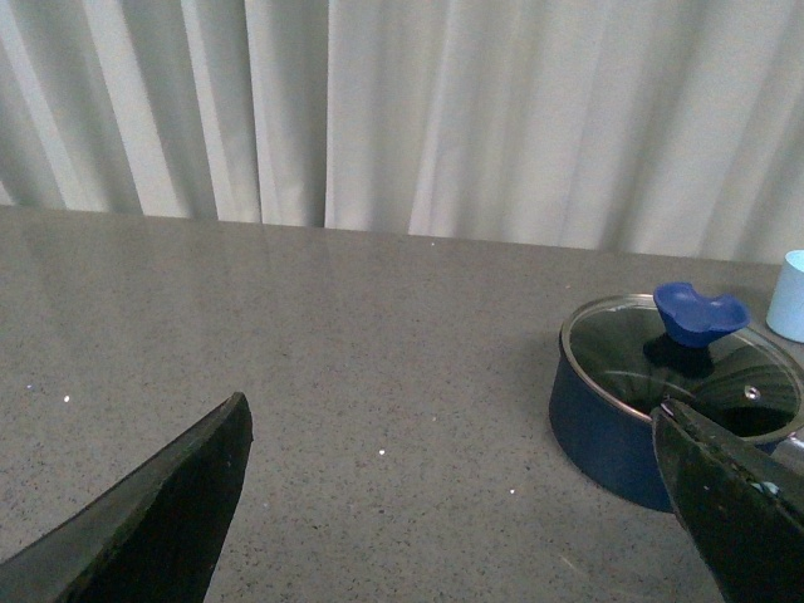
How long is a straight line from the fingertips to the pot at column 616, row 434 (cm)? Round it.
It's 28 centimeters.

